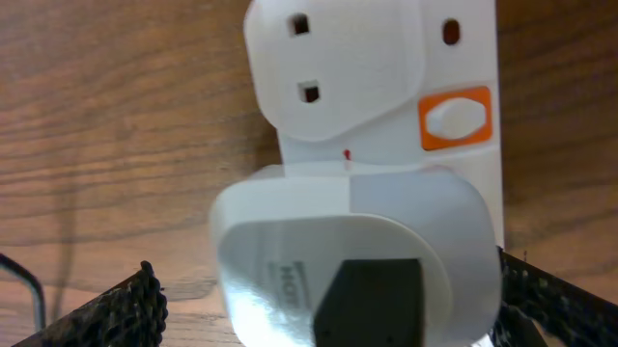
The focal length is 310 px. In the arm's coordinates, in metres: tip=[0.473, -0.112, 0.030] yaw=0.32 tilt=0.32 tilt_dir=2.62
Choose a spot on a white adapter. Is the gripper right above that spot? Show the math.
White adapter: at (357, 231)
Spot straight below the gripper: (305, 286)
Offset right in the picture ≈ 0.016 m
Offset up in the picture ≈ 0.027 m
Picture right, in the arm's axes = (cos(yaw), sin(yaw)) = (cos(0.32), sin(0.32)) = (0.949, 0.315)
Picture up, in the arm's axes = (-sin(yaw), cos(yaw)) = (-0.315, 0.949)
Move = offset right × picture right + offset up × picture up = 0.016 × (0.949, 0.315) + 0.027 × (-0.315, 0.949) = (0.007, 0.031) m
New position = tip + move = (0.473, -0.112) + (0.007, 0.031) = (0.480, -0.081) m
Distance to move = √(0.007² + 0.031²) = 0.032 m
Lined up (within 0.02 m)? 0.032 ≥ 0.02, so no
